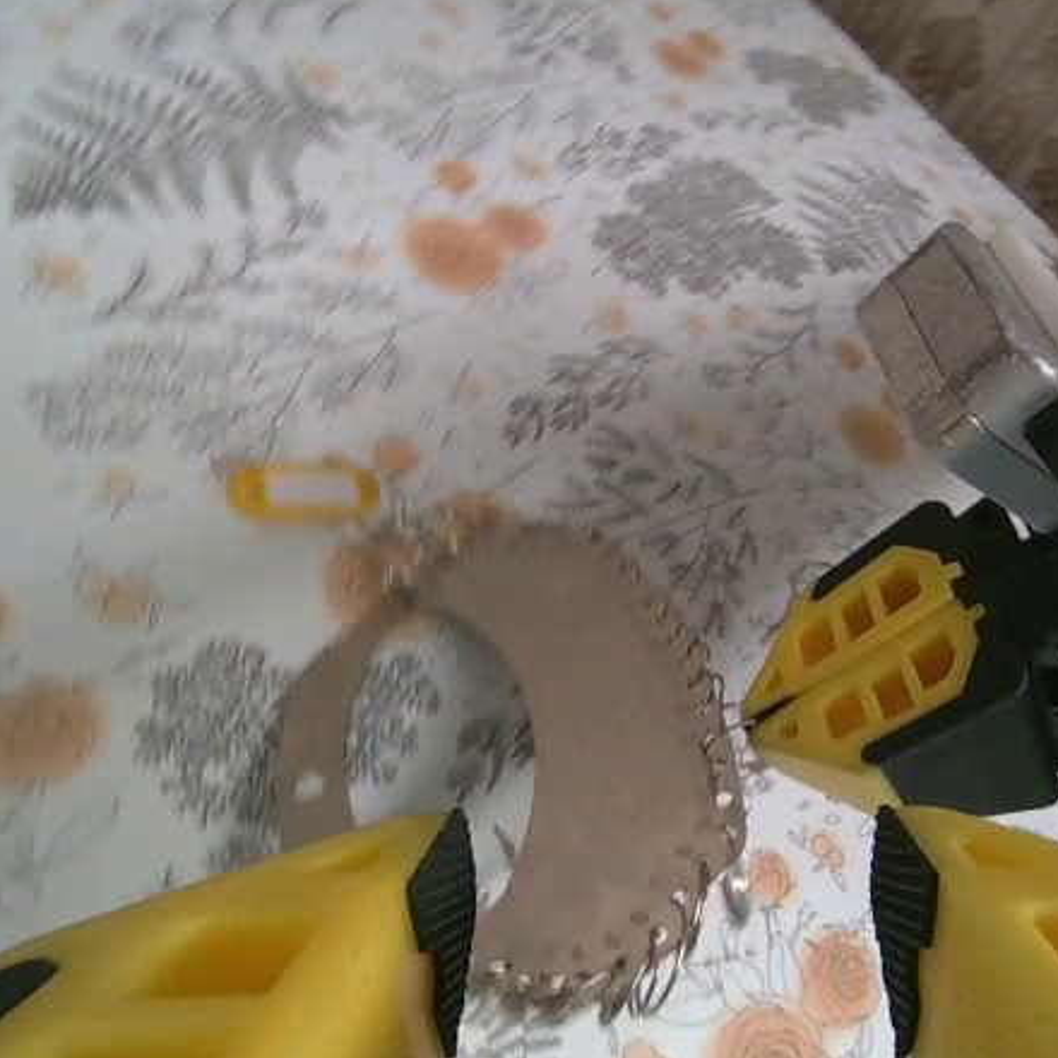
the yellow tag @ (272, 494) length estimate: 2.0 in
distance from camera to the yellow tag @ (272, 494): 12.5 in
